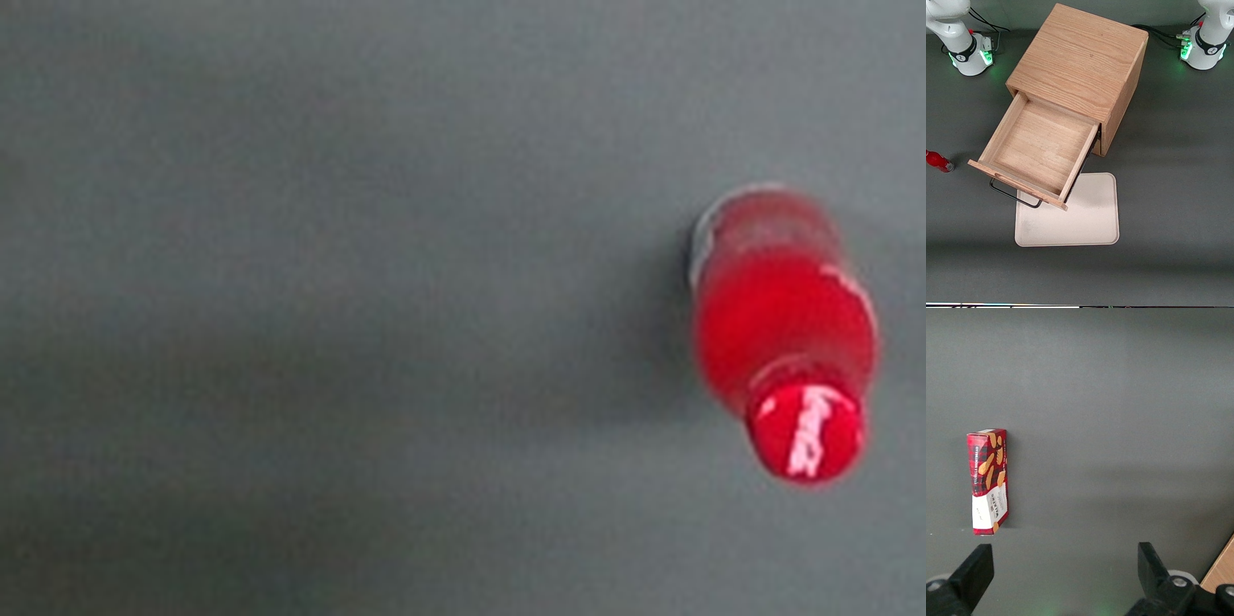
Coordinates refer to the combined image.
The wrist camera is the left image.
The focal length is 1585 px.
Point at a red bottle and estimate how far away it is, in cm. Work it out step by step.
Location: (784, 347)
Edge pixels: (700, 376), (868, 298)
Size in the image = sqrt((868 - 700)^2 + (376 - 298)^2) = 185 px
Actual size ≈ 5.2 cm
Depth = focal length * actual size / size in the image = 1585 * 5.2 / 185 = 44.6 cm
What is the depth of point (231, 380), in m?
0.590
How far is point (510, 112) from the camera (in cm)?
56.1
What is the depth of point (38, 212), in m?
0.581
